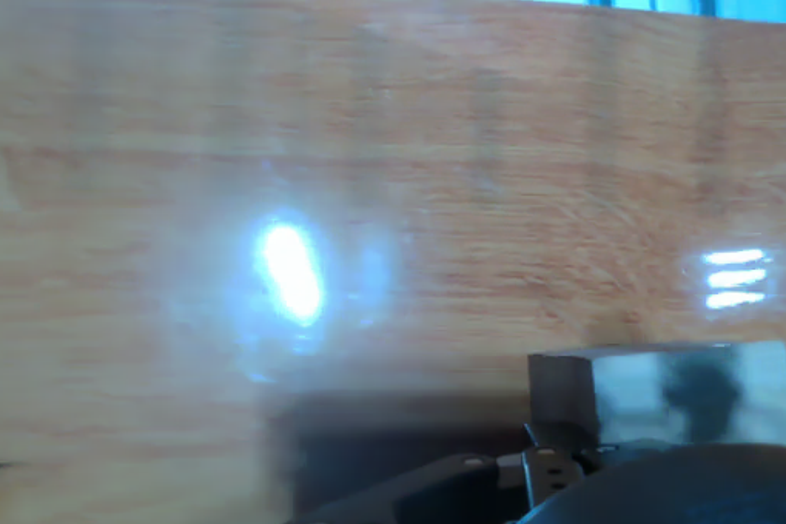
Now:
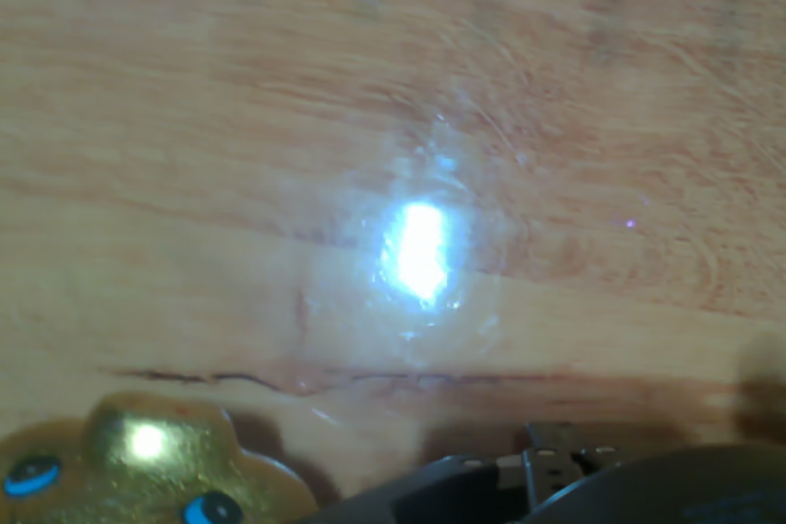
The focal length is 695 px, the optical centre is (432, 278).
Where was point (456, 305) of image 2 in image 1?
hidden
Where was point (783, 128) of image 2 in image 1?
out of view
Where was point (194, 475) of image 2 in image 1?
out of view
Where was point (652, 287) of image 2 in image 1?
hidden
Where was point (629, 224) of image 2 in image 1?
hidden
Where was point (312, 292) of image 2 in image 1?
hidden
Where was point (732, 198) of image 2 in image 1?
out of view
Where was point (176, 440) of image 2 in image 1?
out of view
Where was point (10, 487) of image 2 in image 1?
out of view
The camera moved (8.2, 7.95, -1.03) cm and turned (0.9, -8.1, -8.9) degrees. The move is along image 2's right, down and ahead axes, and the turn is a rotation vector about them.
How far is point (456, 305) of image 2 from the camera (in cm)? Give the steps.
In image 1: hidden, so can't triangulate
Estimated depth ≈ 25.4 cm
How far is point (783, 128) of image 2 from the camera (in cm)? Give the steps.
In image 1: out of view, so can't triangulate
Estimated depth ≈ 26.1 cm
